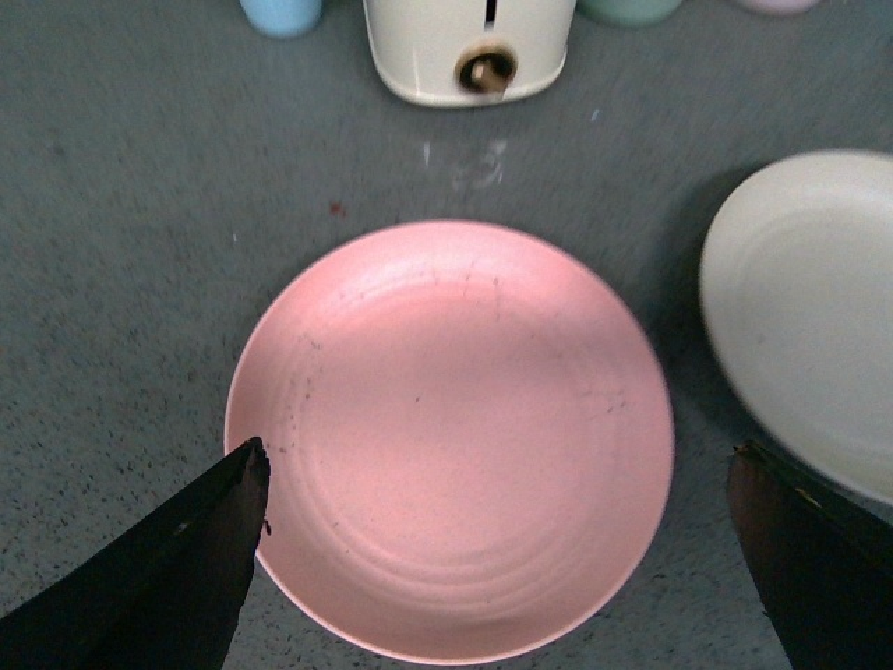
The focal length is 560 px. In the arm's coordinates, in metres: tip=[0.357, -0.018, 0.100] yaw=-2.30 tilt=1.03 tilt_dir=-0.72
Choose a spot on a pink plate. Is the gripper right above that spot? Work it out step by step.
Pink plate: pixel (451, 391)
Where the gripper would land: (464, 578)
Error right in the image ≈ -0.007 m
Error up in the image ≈ 0.096 m
Image right, in the arm's axes = (cos(yaw), sin(yaw)) = (cos(-2.30), sin(-2.30)) = (-0.666, -0.746)
Image up, in the arm's axes = (-sin(yaw), cos(yaw)) = (0.746, -0.666)
Move = error right × image right + error up × image up = -0.007 × (-0.666, -0.746) + 0.096 × (0.746, -0.666) = (0.076, -0.059) m
New position = tip + move = (0.357, -0.018) + (0.076, -0.059) = (0.433, -0.077) m
Length of the move = √(0.076² + (-0.059)²) = 0.096 m
Lined up (within 0.02 m)? 0.096 ≥ 0.02, so no
